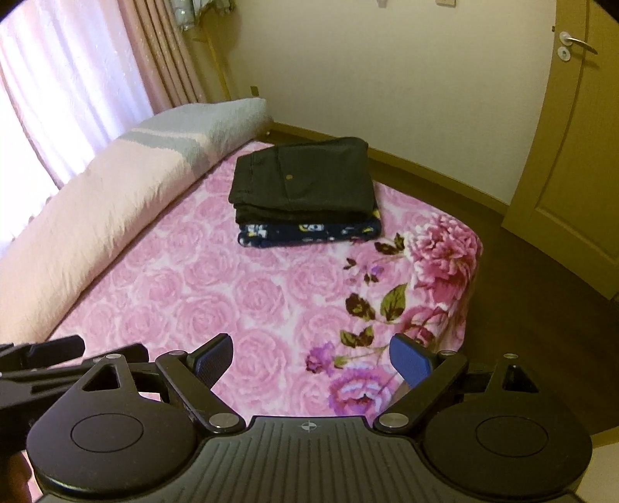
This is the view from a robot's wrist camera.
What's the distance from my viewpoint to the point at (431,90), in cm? 106.8 cm
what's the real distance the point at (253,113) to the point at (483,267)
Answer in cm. 114.3 cm
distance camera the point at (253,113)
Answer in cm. 90.8 cm
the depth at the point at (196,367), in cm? 8.7 cm
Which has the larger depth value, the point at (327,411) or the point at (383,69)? the point at (383,69)
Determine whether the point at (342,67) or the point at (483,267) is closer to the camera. the point at (483,267)
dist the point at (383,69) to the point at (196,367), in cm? 154.7 cm
